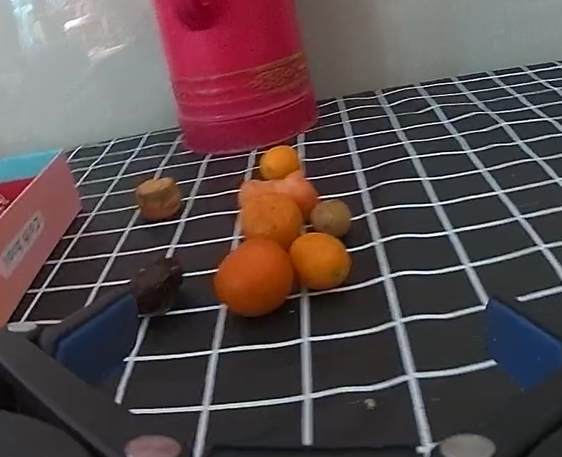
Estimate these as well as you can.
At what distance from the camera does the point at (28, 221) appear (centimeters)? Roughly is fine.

That's 35 cm.

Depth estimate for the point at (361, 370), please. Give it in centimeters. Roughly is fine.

Looks like 23 cm.

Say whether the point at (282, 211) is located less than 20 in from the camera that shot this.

yes

